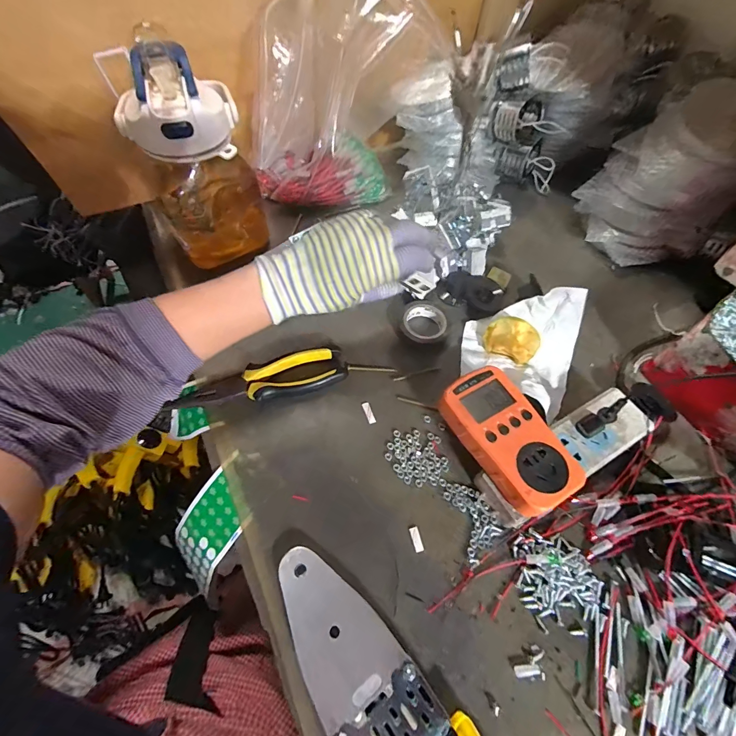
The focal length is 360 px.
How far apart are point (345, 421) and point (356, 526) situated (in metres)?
0.101

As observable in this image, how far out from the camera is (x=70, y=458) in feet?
0.822

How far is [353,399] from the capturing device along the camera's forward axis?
38.6cm

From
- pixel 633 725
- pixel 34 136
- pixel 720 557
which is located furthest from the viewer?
pixel 34 136

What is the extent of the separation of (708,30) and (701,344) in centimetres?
48.8

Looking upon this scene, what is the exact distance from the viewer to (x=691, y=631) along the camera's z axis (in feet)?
0.974

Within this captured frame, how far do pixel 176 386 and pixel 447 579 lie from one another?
0.287m

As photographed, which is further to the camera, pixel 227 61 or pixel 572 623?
pixel 227 61

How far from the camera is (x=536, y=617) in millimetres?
302

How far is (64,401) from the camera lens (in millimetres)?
243

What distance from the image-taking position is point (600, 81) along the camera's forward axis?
1.536 ft

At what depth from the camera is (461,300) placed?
0.459m

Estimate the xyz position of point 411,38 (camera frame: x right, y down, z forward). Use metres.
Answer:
(0.054, -0.405, 0.442)

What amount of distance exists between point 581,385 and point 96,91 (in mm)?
642

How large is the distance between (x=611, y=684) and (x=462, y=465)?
19.6 cm

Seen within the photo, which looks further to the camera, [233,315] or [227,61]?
[227,61]

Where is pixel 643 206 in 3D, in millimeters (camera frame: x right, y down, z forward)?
(359, -211, 467)

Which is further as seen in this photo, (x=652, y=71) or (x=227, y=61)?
(x=652, y=71)

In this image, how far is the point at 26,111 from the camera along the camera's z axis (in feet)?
1.218

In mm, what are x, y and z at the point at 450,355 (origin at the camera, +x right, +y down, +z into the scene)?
(97, -15, 421)

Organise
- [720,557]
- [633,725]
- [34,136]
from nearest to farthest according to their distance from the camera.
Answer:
[633,725] < [720,557] < [34,136]

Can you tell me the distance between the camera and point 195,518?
346 millimetres

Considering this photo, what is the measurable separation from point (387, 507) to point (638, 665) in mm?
232
